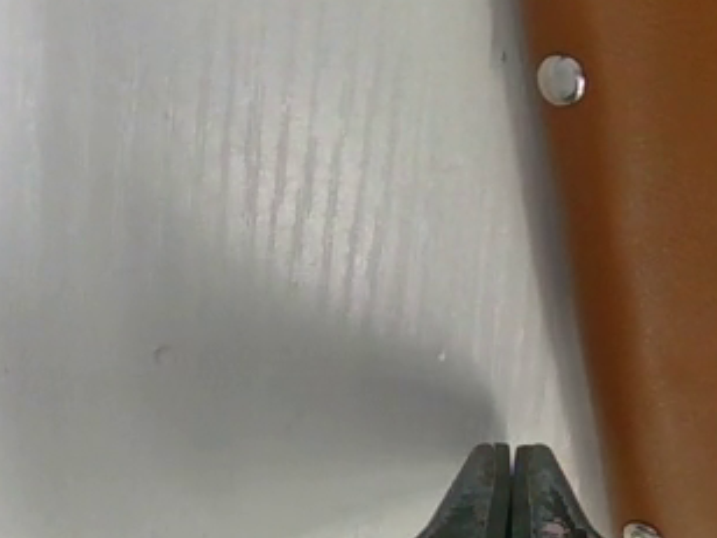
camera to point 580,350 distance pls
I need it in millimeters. 153 mm
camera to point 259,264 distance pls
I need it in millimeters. 134 mm
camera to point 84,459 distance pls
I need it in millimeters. 133 mm
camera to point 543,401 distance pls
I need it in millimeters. 153 mm
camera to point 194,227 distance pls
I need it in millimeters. 131 mm
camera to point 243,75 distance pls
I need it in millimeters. 129 mm
